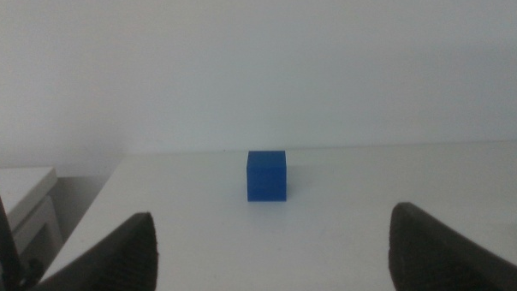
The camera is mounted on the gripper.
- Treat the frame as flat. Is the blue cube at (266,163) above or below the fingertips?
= above
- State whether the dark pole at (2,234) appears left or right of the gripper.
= left
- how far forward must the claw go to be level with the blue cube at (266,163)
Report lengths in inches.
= 13.7
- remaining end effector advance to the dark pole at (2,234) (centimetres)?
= 24.3
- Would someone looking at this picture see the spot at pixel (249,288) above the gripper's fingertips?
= no
